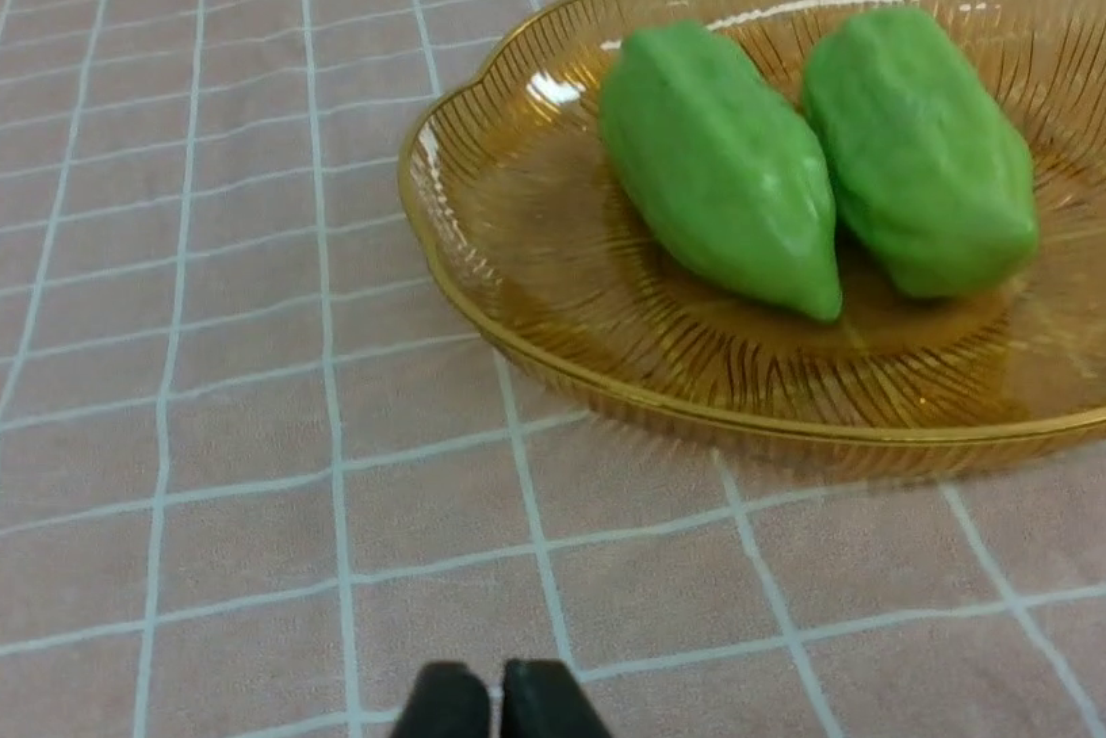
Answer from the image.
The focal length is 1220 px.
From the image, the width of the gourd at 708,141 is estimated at 4.6 cm.
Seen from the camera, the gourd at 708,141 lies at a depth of 31.0 cm.
